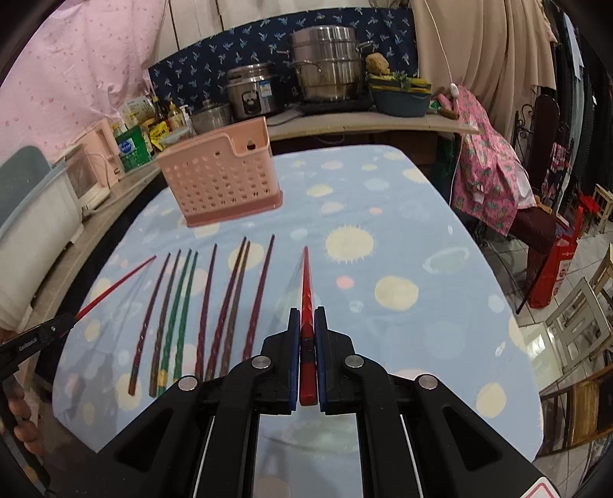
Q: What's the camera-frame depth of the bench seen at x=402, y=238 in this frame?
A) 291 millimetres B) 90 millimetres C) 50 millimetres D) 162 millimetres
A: A
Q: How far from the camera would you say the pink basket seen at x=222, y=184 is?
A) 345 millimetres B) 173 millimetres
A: A
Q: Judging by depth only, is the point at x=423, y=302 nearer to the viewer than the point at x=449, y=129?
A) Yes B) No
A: A
